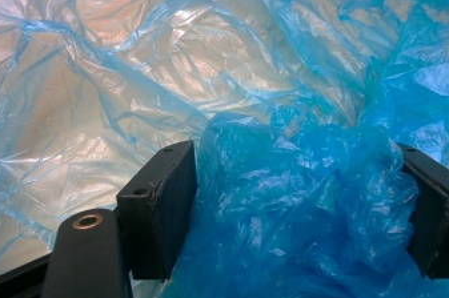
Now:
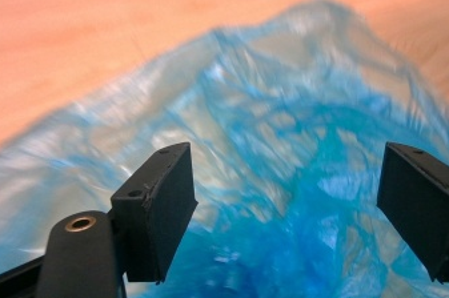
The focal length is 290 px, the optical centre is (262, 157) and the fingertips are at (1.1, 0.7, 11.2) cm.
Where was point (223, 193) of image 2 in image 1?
[270, 95]
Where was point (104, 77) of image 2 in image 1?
out of view
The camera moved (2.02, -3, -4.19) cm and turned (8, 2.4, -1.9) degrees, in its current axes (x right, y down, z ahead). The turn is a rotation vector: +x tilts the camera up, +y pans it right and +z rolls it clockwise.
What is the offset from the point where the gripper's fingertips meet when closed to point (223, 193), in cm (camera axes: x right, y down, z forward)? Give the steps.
In image 1: (270, 95)
Lens distortion: small
With the camera's turn undone = (270, 95) rotated by (-8, -2.4, 1.9) degrees = (259, 136)
Disparity in y = 136 - 193 = -57 px
Pixels from centre = 136 - 157 = -21 px
Depth = (focal length · move down - pixels from centre · move ahead) / disparity = (290 · (-3) - (-21) · (-4.19)) / (-57) = (-870 - 87.99) / (-57) = -957.99 / (-57) = 16.8 cm
Right of the camera = (x - centre x) · depth / focal length = (223 - 262) · 16.8 / 290 = -2.3 cm
Down from the camera = (y - centre y) · depth / focal length = (193 - 157) · 16.8 / 290 = 2.1 cm
From the fingertips = (right, down, depth) - fingertips = (-2.3, 2.1, 16.8) - (1.1, 0.7, 11.2) = (-3.4, 1.4, 5.6) cm
If I closed now, would that point be between the fingertips? no
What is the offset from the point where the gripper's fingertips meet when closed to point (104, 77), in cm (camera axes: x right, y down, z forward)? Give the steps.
In image 1: out of view, so can't triangulate
Depth ≈ 22.3 cm
Right of the camera ≈ -12.3 cm
Down from the camera ≈ -6.2 cm
From the fingertips = (right, down, depth) - fingertips = (-12.3, -6.2, 22.3) - (1.1, 0.7, 11.2) = (-13.4, -6.9, 11.1) cm
If I closed now, would that point be between the fingertips? no
